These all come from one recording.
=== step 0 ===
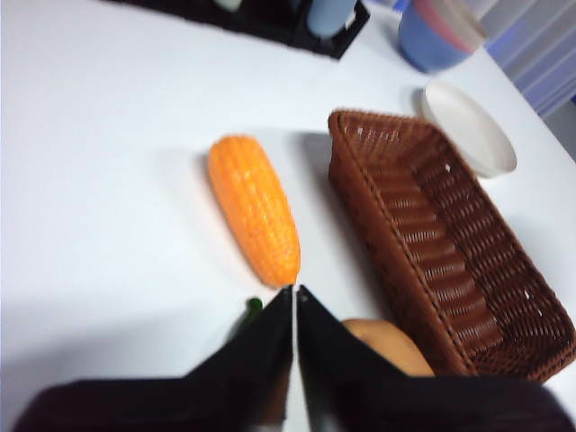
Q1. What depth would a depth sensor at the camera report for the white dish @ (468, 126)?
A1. 71.1 centimeters

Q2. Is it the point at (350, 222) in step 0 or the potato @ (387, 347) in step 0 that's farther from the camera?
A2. The point at (350, 222) in step 0

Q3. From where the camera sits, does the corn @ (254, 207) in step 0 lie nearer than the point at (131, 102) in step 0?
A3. Yep

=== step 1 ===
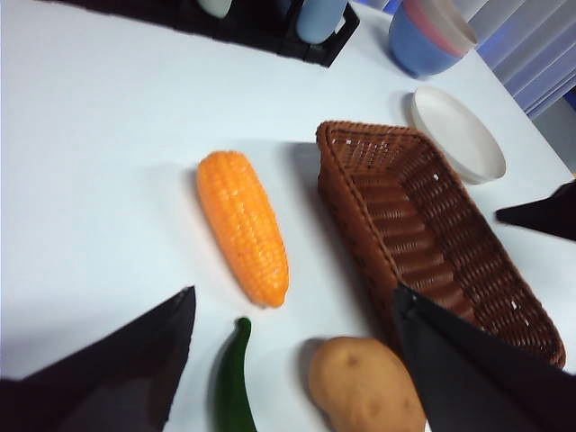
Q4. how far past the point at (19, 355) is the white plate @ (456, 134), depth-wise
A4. 47.7 centimeters

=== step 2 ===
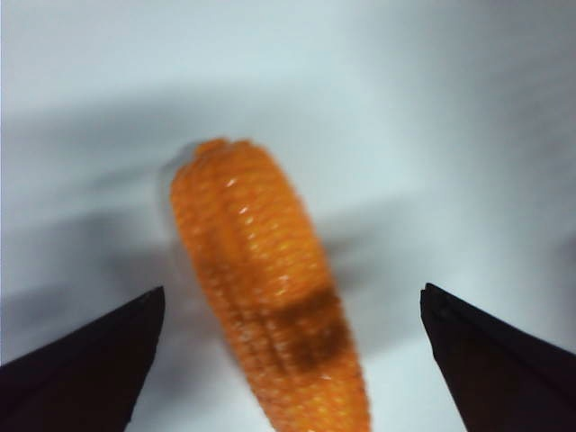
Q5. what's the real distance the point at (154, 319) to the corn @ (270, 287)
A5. 5.4 centimeters

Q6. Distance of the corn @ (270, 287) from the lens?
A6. 15.4 centimeters

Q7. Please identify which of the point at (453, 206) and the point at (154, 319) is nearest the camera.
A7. The point at (154, 319)

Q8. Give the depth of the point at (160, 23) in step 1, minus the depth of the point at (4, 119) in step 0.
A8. 17.3 centimeters

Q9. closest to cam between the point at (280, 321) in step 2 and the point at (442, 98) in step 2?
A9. The point at (280, 321) in step 2

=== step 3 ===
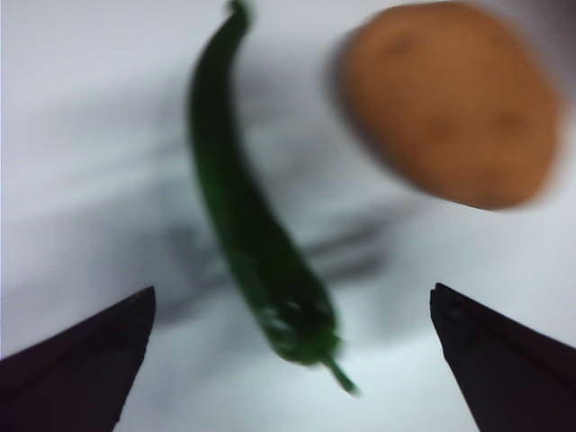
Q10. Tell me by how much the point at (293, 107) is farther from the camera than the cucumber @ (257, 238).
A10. 3.1 centimeters

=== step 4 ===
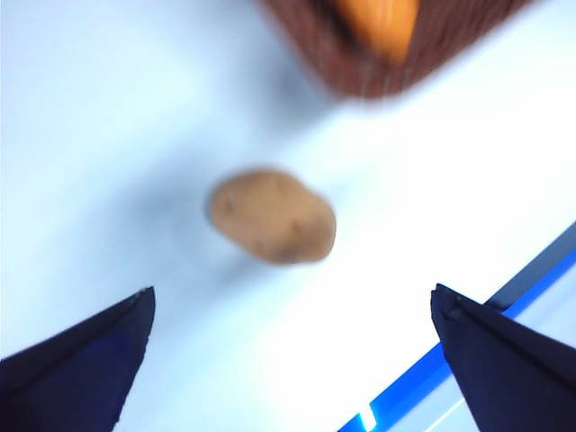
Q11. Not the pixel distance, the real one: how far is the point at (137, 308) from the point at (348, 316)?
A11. 22.9 centimeters

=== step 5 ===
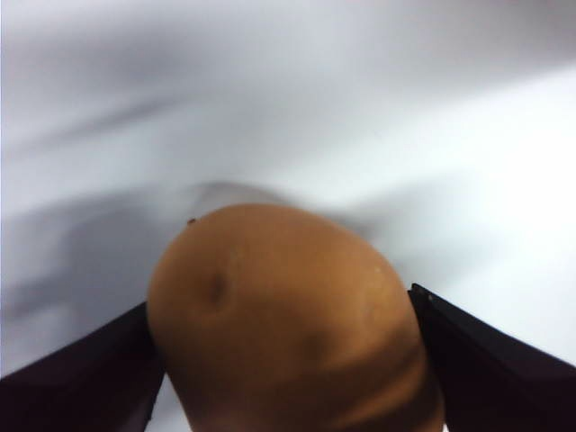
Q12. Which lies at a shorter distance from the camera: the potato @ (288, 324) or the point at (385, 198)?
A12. The potato @ (288, 324)

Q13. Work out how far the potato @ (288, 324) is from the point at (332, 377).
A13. 1.5 centimeters

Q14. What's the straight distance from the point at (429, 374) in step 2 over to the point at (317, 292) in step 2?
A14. 6.9 centimeters

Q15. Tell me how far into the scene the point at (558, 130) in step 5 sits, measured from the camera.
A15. 16.5 centimeters

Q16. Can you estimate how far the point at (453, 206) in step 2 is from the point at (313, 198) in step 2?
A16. 8.0 centimeters

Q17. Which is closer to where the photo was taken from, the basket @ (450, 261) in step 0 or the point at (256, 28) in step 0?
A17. The basket @ (450, 261) in step 0

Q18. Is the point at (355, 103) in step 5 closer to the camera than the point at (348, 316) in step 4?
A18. Yep

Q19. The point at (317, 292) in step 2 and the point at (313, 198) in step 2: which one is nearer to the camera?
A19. The point at (317, 292) in step 2

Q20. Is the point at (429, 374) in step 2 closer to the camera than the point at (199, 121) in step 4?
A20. Yep

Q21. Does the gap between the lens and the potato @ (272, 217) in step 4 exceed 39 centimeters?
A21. Nope

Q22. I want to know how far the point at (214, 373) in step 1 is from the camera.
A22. 29.0 centimeters

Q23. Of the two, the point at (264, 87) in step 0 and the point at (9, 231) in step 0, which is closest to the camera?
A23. The point at (9, 231) in step 0

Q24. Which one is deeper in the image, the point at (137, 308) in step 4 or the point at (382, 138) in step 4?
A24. The point at (382, 138) in step 4

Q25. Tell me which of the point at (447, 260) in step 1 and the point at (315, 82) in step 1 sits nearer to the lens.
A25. The point at (447, 260) in step 1

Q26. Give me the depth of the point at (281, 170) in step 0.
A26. 41.8 centimeters

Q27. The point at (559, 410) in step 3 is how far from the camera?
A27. 8.0 centimeters

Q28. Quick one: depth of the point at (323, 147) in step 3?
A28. 19.0 centimeters

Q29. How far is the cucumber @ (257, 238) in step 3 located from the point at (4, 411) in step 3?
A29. 10.1 centimeters

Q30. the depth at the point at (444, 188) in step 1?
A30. 48.5 centimeters

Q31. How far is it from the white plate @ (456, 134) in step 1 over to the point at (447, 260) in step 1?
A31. 32.6 centimeters

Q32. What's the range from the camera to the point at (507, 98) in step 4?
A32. 34.8 centimeters

